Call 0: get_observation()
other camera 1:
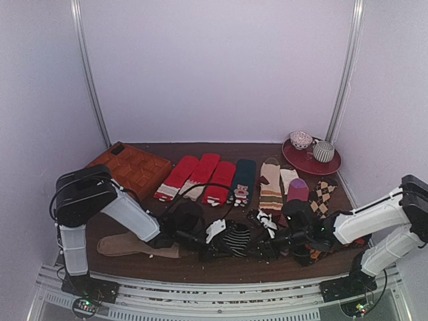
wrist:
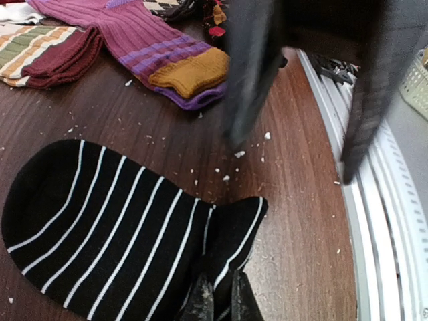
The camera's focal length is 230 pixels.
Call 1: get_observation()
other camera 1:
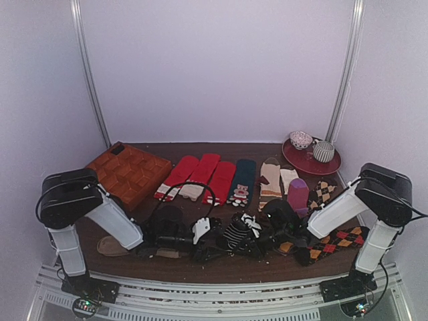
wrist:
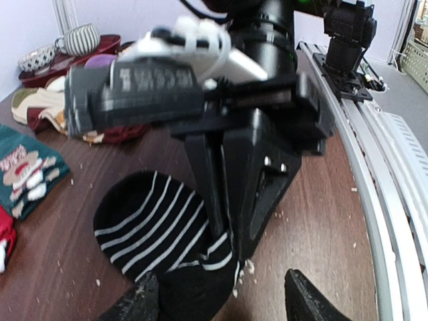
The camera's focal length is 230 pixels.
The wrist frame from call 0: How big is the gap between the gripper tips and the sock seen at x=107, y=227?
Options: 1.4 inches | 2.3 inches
2.3 inches
